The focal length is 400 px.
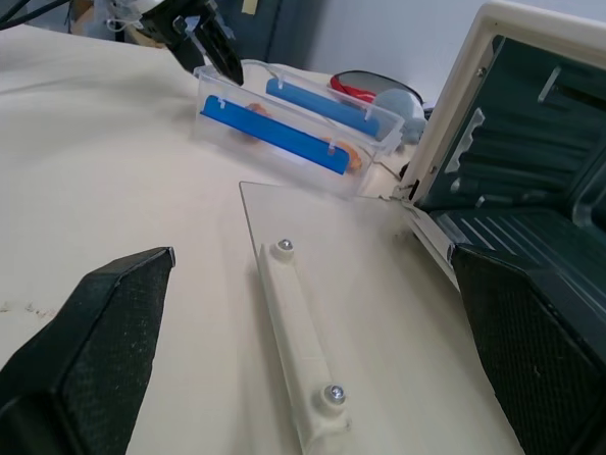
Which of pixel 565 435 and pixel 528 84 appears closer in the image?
pixel 565 435

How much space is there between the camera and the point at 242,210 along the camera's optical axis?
326mm

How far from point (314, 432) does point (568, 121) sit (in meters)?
0.326

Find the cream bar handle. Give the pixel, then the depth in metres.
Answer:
(300, 373), 0.186 metres

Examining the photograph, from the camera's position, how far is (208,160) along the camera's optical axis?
0.384m

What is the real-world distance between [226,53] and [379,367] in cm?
34.2

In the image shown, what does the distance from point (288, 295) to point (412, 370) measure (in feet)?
0.271

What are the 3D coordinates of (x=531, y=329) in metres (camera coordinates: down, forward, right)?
(0.018, 0.070, 0.040)

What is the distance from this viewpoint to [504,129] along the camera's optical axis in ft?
1.049

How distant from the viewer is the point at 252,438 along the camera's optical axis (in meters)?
0.175

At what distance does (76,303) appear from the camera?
0.218 ft

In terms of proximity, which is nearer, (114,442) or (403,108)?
(114,442)

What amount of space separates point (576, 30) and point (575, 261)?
19.2cm

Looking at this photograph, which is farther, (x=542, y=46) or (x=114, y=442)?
(x=542, y=46)

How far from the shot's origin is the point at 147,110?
43.7 centimetres

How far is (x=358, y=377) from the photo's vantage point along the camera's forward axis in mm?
214

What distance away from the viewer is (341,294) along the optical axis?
0.878 feet

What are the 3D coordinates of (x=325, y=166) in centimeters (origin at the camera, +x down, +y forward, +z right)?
(-5.5, 36.6, 2.1)
